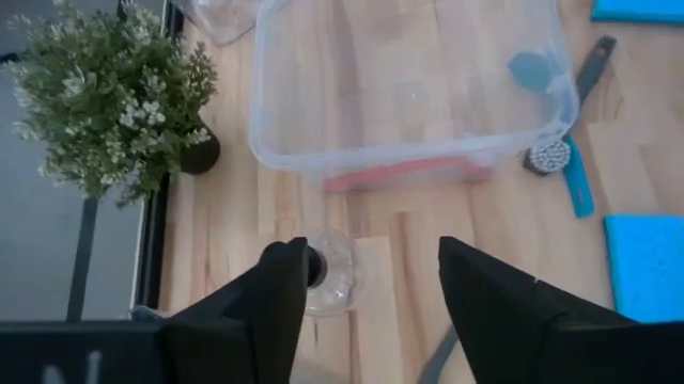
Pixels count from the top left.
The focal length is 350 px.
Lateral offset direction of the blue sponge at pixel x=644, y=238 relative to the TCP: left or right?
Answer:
Right.
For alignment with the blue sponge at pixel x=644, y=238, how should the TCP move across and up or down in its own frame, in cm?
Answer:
28.0 centimetres to the right, 9.7 centimetres down.
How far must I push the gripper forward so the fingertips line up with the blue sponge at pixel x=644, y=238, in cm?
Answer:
20.2 centimetres.
